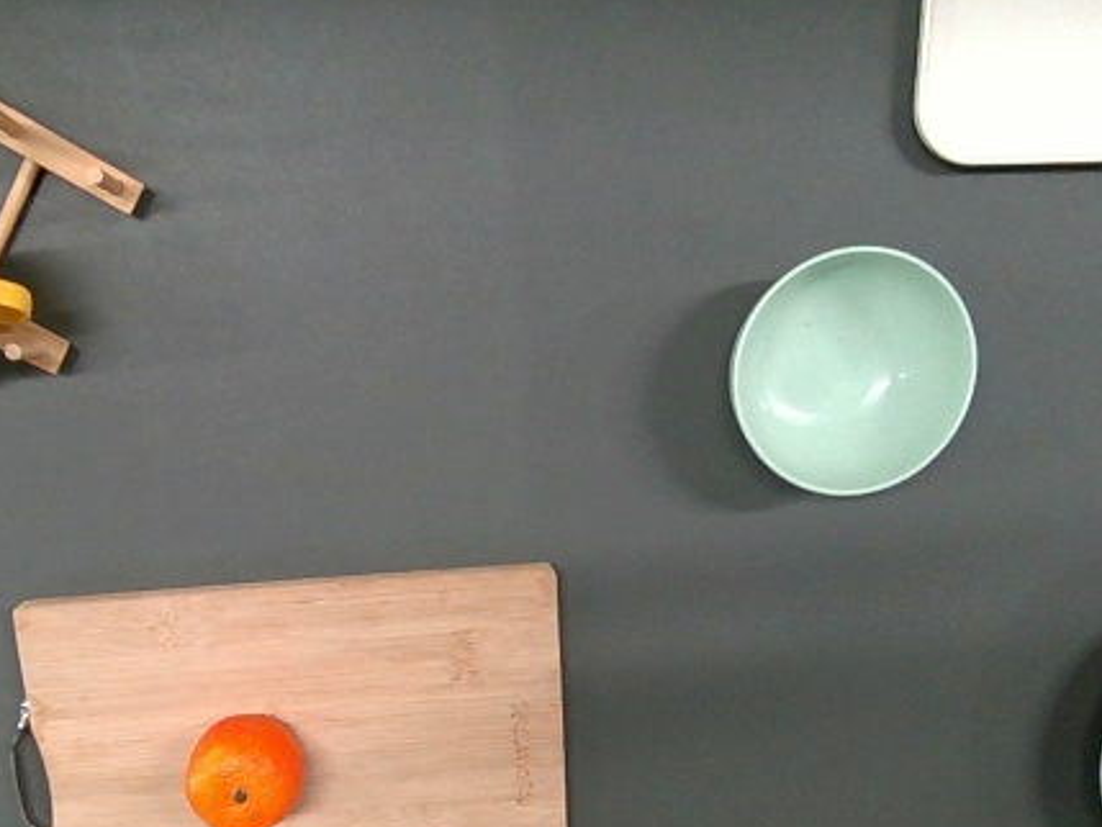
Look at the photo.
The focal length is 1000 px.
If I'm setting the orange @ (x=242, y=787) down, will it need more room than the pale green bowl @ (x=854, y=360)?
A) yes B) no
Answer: B) no
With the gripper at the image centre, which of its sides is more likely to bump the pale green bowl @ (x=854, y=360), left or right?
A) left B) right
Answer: B) right
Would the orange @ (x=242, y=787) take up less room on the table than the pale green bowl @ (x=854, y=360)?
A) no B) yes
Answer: B) yes
